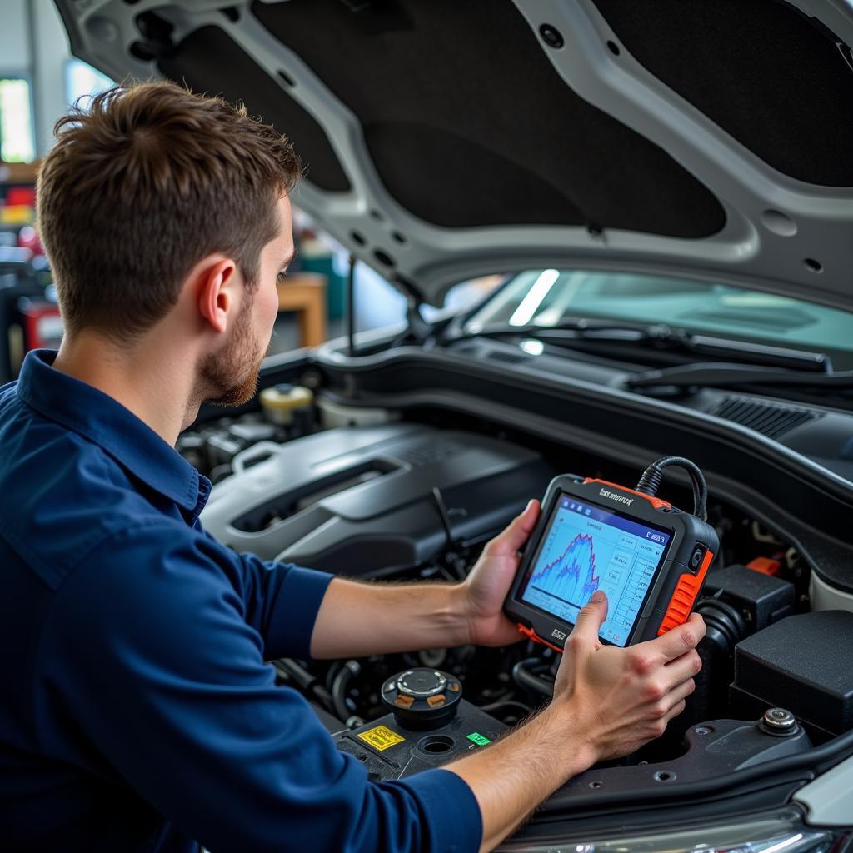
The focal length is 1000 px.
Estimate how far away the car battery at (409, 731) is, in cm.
135.4
